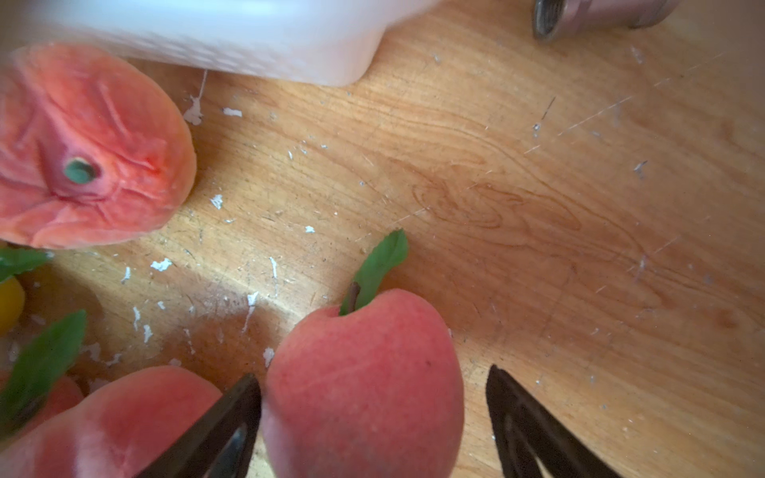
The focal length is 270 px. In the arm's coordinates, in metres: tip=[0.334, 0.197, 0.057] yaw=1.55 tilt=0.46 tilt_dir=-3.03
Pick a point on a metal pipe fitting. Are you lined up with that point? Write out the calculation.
Metal pipe fitting: at (561, 17)
Where the gripper would land: (376, 386)
Error right in the picture: about 0.073 m
Error up in the picture: about 0.134 m
Picture right, in the arm's axes = (cos(yaw), sin(yaw)) = (cos(1.55), sin(1.55)) = (0.021, 1.000)
Picture up, in the arm's axes = (-sin(yaw), cos(yaw)) = (-1.000, 0.021)
Move = error right * picture right + error up * picture up = 0.073 * (0.021, 1.000) + 0.134 * (-1.000, 0.021) = (-0.132, 0.076) m
Target = tip + move = (0.334, 0.197) + (-0.132, 0.076) = (0.202, 0.273) m
Length of the move = sqrt((-0.132)^2 + 0.076^2) = 0.152 m
Lined up (within 0.02 m)? 0.152 >= 0.02, so no
